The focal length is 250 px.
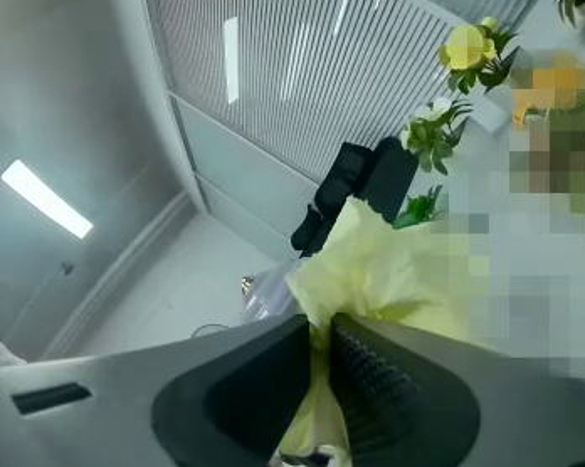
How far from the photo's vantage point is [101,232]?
285.3 cm

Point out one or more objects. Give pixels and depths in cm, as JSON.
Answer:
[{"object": "yellow cloth", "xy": [367, 267], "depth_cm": 11.9}]

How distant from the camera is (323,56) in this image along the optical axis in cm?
80.3

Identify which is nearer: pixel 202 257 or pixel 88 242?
pixel 88 242

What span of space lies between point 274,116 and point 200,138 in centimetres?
103.8

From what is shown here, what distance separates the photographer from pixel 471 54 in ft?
0.709

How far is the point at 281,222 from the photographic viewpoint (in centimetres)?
237.6

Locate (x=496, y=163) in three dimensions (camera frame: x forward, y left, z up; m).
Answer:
(0.288, -0.293, 0.091)

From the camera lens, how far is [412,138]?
0.332m

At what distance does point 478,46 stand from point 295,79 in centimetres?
91.6

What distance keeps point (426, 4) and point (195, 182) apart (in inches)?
114.73

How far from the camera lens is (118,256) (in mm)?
3277

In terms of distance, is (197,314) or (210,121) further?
(197,314)

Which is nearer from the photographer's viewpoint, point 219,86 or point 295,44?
point 295,44

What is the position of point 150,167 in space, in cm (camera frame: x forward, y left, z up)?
(293.7, 180.4, 77.9)

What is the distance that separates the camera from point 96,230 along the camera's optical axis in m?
2.768

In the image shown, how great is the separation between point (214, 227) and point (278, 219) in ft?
5.857

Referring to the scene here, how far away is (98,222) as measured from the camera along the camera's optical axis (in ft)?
8.925
